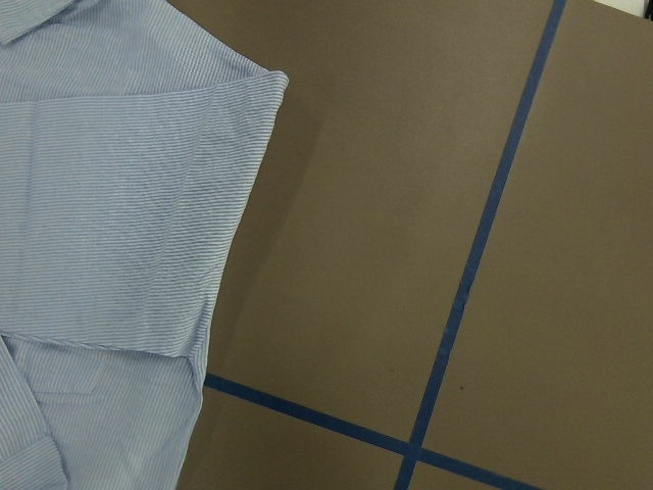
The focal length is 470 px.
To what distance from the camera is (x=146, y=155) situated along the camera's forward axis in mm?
371

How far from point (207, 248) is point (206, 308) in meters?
0.044

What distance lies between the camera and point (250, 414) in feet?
1.155

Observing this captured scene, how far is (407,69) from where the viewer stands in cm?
38.6

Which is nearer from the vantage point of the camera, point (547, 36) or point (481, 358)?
point (481, 358)

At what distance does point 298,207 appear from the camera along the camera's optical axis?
1.220 feet

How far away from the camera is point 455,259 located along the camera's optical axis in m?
0.370

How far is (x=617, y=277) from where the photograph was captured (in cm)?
37.3

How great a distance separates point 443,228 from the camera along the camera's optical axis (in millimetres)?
373

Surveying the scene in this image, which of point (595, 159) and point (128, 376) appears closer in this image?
point (128, 376)

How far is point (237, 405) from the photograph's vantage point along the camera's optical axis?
13.88 inches

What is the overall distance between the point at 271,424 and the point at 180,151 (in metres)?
0.221

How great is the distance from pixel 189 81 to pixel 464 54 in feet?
0.741

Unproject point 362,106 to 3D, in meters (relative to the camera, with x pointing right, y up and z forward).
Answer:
(0.028, 0.111, 0.381)

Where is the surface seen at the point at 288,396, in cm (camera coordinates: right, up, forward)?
(-3.0, -11.5, 35.5)

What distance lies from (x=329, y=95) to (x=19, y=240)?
0.263 meters

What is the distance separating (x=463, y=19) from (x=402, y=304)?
9.49 inches

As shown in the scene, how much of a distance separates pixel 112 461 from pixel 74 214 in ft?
0.608

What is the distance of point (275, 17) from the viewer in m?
0.388

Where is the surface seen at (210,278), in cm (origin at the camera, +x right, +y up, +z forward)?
(-8.6, -2.5, 34.6)

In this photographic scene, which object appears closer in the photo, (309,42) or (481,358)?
(481,358)
